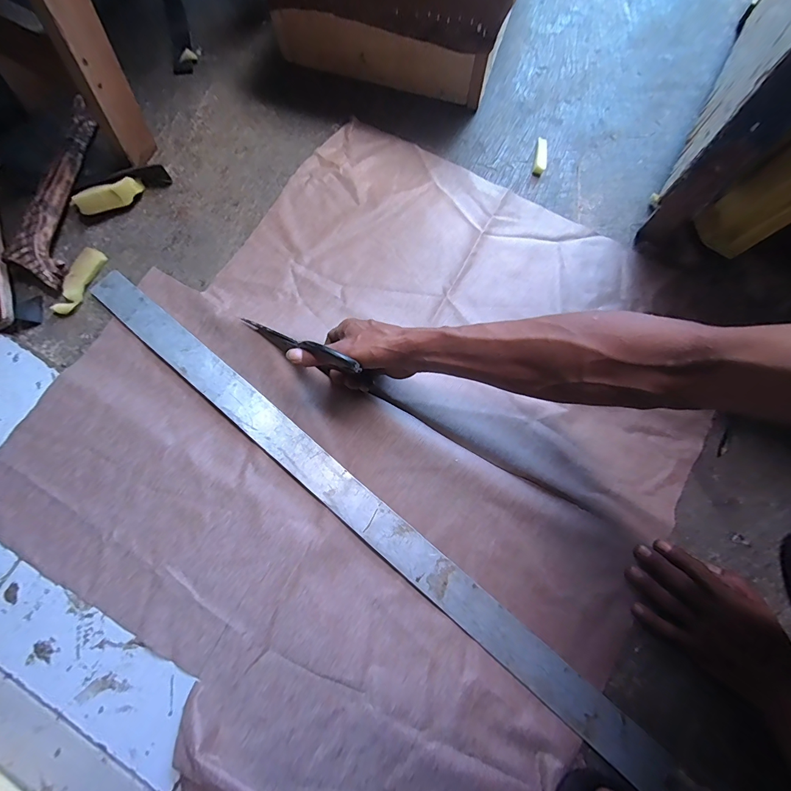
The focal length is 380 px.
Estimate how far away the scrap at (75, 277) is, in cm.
53.7
